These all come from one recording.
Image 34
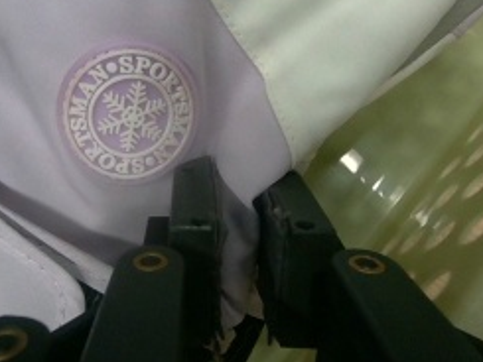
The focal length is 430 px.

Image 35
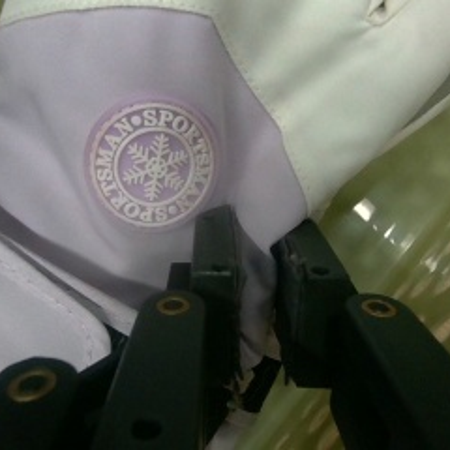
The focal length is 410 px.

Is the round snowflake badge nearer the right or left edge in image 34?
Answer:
left
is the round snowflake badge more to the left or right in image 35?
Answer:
left
